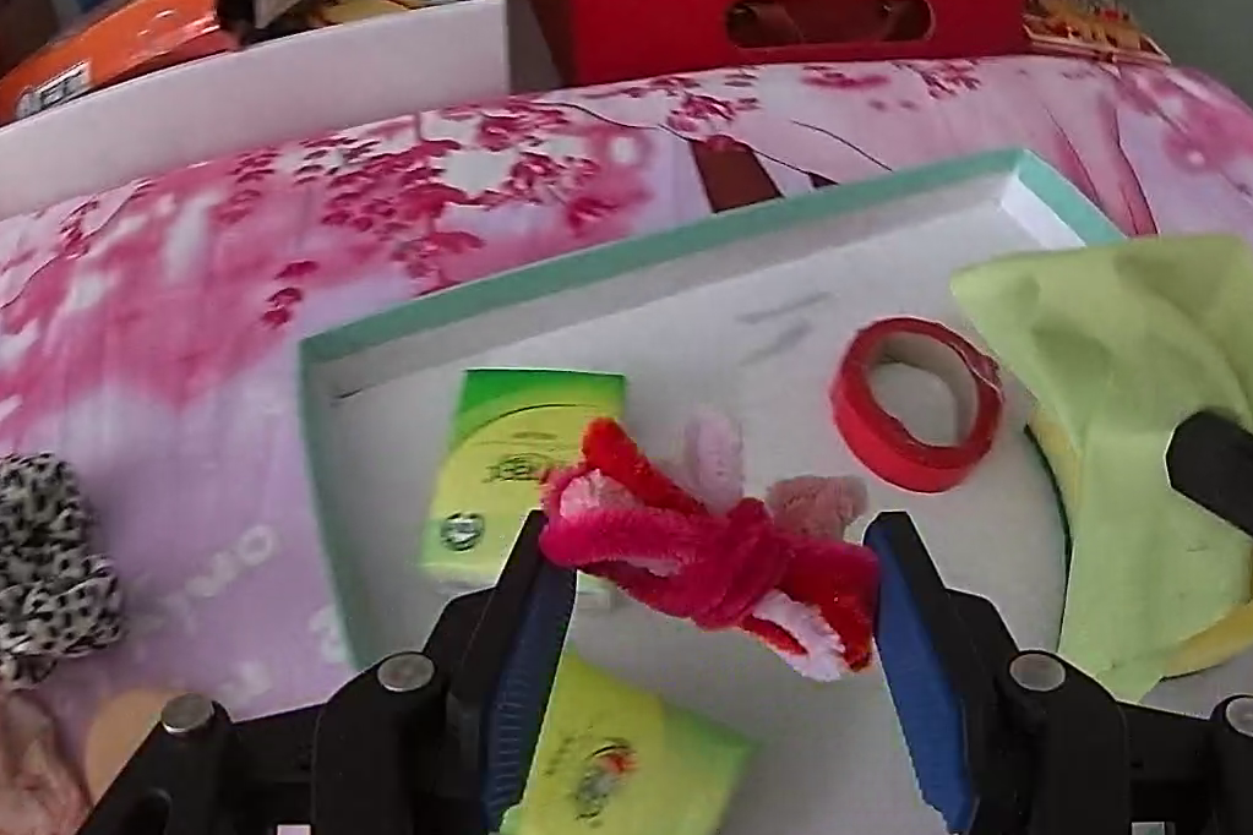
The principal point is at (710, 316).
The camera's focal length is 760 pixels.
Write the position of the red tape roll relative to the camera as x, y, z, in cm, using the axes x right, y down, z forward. (5.3, 3.3, 21.9)
